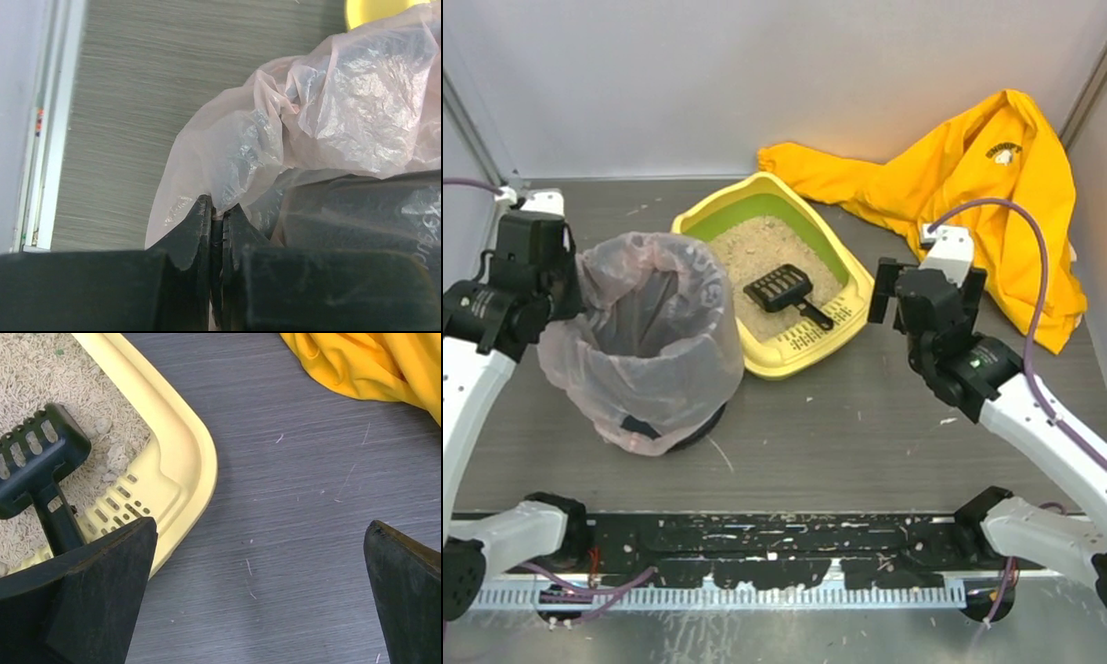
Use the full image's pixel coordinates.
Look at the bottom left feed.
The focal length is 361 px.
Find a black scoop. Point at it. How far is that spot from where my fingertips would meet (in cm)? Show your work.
Where the fingertips would meet: pixel (257, 526), depth ~ 14.9 cm
Black scoop: pixel (29, 458), depth ~ 29.3 cm
Forward = object depth - fingertip depth = 29.3 - 14.9 = 14.4 cm
Right of the fingertips ~ -19.1 cm
Down from the fingertips ~ -3.9 cm
Distance = sqrt(forward**2 + right**2 + down**2) = sqrt(14.4**2 + (-19.1)**2 + (-3.9)**2) = 24.2 cm
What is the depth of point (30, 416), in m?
0.370
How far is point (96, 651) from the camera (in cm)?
9.9
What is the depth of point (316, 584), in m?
0.339
